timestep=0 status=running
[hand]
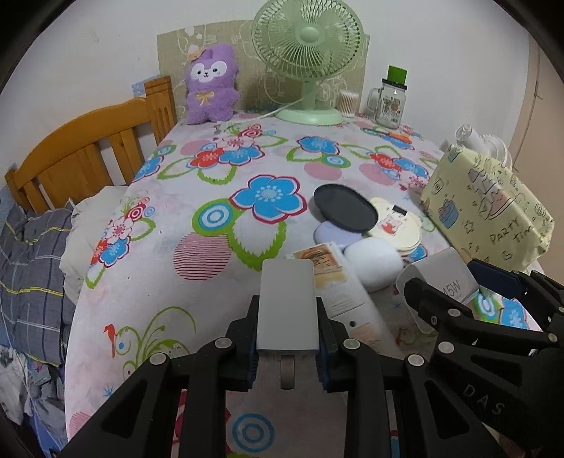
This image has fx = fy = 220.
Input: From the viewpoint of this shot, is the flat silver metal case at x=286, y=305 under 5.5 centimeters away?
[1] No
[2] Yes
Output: [1]
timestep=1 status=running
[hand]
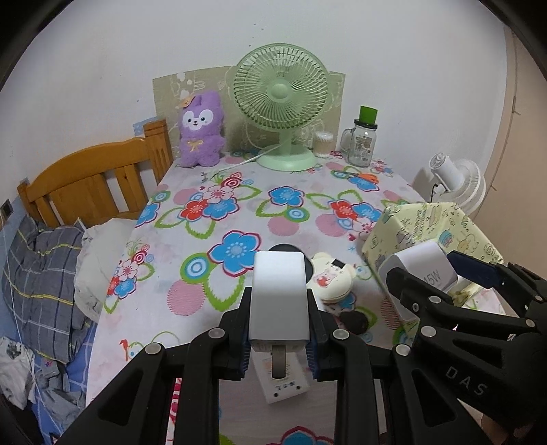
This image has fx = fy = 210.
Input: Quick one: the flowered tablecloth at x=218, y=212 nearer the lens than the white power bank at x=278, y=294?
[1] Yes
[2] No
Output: [2]
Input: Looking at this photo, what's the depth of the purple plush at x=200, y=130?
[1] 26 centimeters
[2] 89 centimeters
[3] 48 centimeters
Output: [3]
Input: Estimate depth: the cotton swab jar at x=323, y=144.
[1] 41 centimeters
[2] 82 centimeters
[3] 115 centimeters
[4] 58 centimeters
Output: [4]
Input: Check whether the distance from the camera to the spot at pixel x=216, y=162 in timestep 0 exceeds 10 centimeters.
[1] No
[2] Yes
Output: [2]
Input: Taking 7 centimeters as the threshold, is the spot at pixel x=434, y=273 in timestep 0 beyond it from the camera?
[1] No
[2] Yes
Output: [2]
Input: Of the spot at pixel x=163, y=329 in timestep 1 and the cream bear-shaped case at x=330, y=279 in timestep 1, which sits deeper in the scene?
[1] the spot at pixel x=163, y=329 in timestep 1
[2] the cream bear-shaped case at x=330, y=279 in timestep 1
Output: [2]
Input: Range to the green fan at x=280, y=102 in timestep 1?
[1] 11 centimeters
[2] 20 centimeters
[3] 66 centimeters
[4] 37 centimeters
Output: [4]
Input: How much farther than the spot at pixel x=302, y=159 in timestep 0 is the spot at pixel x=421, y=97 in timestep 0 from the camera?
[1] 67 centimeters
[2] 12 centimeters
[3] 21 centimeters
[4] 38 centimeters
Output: [3]
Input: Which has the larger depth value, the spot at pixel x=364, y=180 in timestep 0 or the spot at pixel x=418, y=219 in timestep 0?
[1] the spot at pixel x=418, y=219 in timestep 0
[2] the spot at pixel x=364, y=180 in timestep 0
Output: [2]
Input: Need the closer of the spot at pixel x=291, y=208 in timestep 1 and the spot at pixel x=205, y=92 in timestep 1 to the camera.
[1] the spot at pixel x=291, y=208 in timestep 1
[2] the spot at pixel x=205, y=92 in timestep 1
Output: [1]
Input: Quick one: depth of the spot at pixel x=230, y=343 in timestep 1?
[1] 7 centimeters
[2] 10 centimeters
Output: [1]
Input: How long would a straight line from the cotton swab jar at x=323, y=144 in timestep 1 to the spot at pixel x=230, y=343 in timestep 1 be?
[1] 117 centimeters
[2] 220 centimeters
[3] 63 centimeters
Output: [3]
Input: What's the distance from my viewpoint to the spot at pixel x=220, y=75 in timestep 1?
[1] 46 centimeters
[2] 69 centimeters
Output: [1]
